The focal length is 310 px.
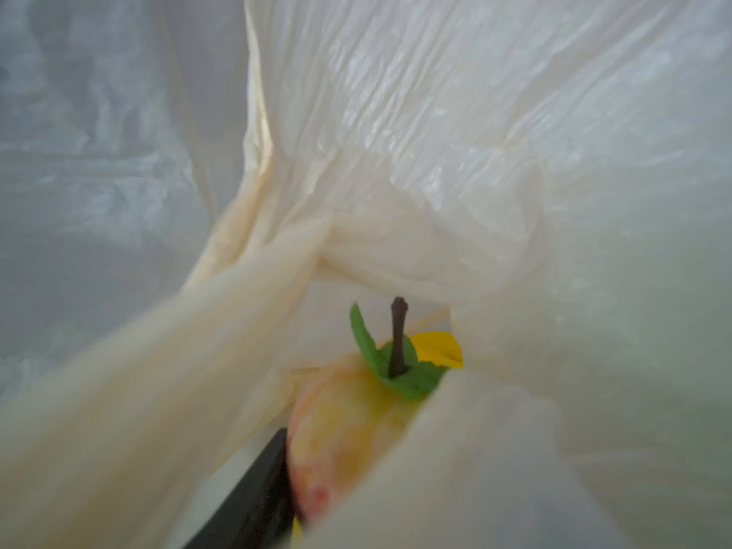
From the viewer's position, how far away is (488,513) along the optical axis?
6.7 centimetres

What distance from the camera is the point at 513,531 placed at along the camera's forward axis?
6.5cm

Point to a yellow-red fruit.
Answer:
(352, 417)

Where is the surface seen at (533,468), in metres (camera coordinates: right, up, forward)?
(0.042, -0.045, 0.075)

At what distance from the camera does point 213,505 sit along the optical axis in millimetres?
179

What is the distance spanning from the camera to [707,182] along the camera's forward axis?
7.0 cm

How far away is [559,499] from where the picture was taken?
0.07 meters

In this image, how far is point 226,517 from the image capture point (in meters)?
0.07

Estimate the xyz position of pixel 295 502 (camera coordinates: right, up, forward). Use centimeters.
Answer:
(-1.5, -4.5, 6.8)

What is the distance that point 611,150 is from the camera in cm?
8.0

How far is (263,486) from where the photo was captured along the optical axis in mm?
76
